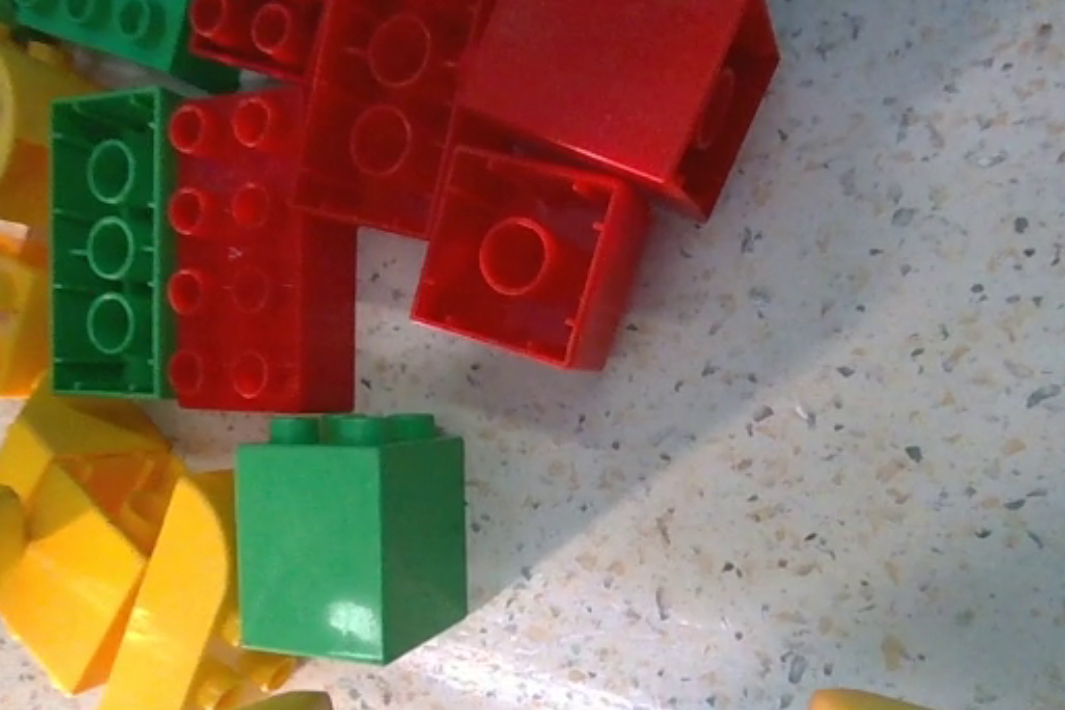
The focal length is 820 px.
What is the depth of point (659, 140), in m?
0.119
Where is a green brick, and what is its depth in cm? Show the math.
Pixel: (351, 538)
Edge pixels: (348, 415), (354, 660)
Apparent span = sqrt((354 - 348)**2 + (660 - 415)**2) = 245 px
True span ~ 4.3 cm
Depth = focal length * true span / apparent span = 820 * 4.3 / 245 = 14.4 cm
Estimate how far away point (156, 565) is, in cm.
15.6
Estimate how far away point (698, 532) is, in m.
0.151
